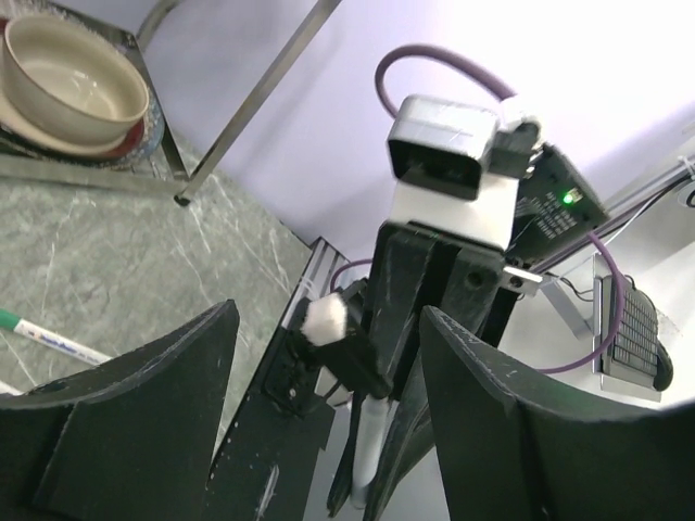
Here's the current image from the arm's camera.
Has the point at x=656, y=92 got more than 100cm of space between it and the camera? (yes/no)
No.
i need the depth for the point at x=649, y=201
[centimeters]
About 66.5cm.
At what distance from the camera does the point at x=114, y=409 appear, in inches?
About 2.8in.
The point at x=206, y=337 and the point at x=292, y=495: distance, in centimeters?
About 42.1cm.
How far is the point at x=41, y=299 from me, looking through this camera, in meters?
About 0.404m.
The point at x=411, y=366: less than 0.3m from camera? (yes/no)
Yes.
